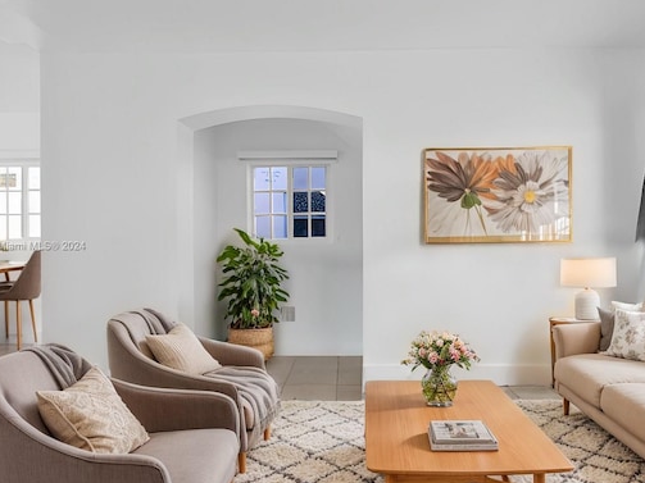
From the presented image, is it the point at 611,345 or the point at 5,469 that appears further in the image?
the point at 611,345

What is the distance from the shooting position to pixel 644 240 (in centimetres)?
432

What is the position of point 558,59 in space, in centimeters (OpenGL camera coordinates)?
(189, 146, -448)

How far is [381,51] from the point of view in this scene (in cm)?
453

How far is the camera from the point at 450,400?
9.32 feet

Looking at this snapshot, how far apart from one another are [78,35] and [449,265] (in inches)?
131

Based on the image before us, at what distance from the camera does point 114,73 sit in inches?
184

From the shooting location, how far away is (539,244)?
4.46 metres

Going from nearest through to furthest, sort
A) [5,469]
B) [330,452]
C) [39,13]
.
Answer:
[5,469] < [330,452] < [39,13]

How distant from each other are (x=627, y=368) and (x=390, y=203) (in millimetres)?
2068

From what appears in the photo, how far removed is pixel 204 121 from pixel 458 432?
3482 millimetres

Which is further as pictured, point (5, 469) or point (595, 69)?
point (595, 69)

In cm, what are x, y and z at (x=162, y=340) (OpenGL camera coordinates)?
(-88, -54, -311)

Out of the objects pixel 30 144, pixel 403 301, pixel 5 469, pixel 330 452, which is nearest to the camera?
pixel 5 469

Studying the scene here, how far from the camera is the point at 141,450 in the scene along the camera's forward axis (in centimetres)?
220

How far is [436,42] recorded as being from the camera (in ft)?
14.3

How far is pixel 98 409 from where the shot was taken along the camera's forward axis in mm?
2093

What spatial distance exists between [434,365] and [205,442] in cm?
117

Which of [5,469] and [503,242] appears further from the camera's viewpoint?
[503,242]

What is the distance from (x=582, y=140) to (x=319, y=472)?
10.9 feet

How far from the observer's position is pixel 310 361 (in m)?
5.55

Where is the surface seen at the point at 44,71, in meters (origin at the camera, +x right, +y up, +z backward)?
(-2.27, 1.39, -4.68)

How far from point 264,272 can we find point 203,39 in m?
2.29
